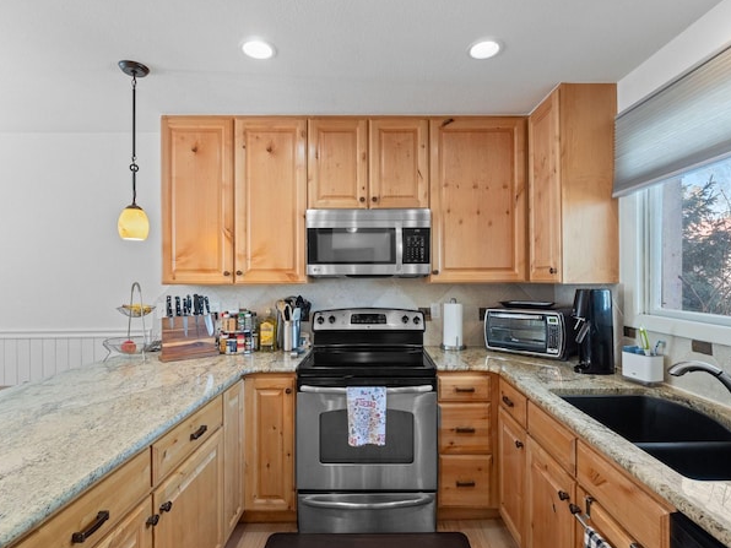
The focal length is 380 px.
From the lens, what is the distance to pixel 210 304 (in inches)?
106

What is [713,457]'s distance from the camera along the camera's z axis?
3.77 feet

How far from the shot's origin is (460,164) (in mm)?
2373

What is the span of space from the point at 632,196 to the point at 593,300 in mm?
559

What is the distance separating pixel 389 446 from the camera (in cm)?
199

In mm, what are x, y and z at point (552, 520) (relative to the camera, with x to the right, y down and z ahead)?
(715, 941, 1420)

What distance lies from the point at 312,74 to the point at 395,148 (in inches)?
27.5

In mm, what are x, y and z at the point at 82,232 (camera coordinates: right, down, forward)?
(-1998, -294, 2733)

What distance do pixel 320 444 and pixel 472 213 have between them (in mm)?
1616

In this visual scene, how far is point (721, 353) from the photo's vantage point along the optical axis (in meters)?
1.37

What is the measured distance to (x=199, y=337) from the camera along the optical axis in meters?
2.22

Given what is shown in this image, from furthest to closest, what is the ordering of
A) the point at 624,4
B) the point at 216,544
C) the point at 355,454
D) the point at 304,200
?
the point at 304,200 → the point at 355,454 → the point at 216,544 → the point at 624,4

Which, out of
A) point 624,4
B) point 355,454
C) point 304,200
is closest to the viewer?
point 624,4

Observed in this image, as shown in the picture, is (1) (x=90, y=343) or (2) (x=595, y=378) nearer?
(2) (x=595, y=378)

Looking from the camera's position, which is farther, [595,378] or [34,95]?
[34,95]

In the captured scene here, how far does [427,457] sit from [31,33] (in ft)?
8.63

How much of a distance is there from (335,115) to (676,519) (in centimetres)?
235

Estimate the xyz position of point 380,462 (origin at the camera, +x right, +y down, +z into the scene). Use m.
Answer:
(0.08, 1.00, 1.99)

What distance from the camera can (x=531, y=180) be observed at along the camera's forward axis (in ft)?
7.47

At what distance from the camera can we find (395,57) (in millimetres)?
1728

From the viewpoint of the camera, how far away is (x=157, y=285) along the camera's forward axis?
8.96ft

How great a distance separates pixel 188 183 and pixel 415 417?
1946 millimetres

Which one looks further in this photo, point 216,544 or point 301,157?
point 301,157
